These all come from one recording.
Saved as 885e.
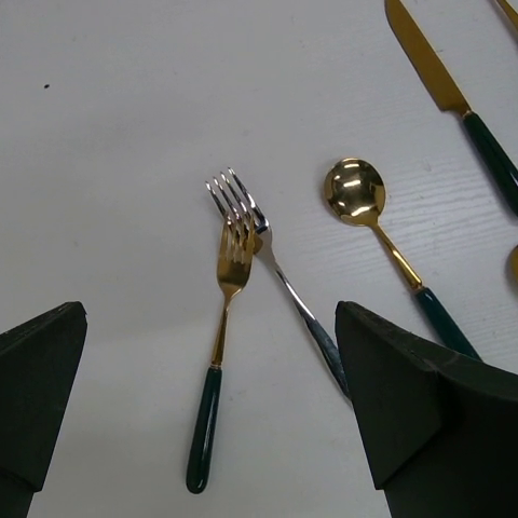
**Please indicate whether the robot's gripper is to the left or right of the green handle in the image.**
Left

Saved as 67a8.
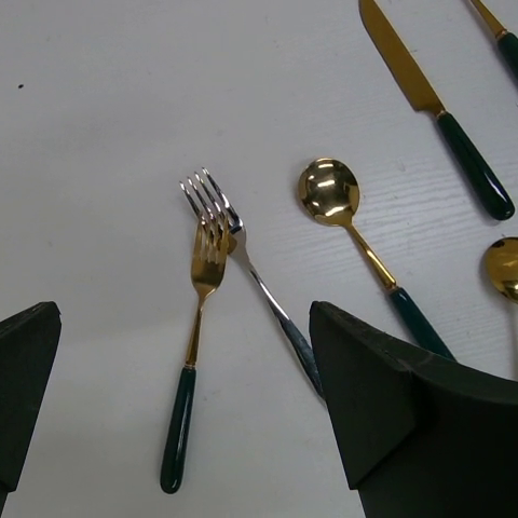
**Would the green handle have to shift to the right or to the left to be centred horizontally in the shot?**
Left

